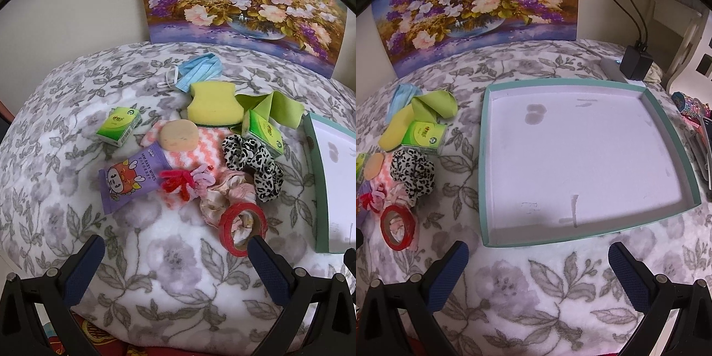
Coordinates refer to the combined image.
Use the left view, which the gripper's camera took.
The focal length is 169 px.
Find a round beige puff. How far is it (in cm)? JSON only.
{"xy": [178, 136], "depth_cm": 18.9}
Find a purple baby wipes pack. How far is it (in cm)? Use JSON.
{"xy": [127, 180], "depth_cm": 19.5}
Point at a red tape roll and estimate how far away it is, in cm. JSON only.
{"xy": [241, 225], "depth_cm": 17.5}
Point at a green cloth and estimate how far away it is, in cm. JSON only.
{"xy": [282, 109], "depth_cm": 17.4}
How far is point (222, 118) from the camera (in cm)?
20.3
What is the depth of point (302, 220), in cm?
17.9
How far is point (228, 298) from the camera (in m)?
0.16
